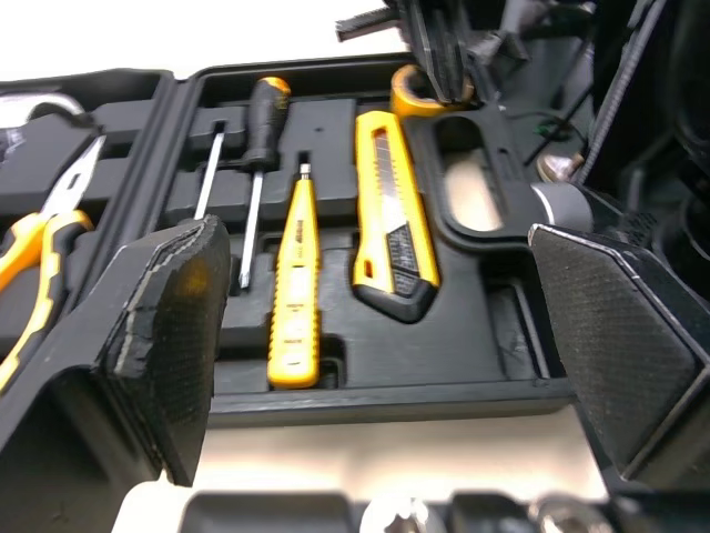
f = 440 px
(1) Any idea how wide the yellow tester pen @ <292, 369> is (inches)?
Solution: 0.7 inches
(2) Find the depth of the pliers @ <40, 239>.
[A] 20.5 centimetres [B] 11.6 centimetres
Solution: [A]
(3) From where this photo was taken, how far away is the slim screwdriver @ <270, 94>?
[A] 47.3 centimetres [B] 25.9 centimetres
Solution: [B]
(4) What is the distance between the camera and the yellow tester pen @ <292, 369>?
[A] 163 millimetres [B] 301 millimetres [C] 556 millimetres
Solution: [A]
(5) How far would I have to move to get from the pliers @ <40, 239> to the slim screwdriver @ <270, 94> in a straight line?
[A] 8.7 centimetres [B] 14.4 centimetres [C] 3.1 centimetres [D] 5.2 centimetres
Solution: [B]
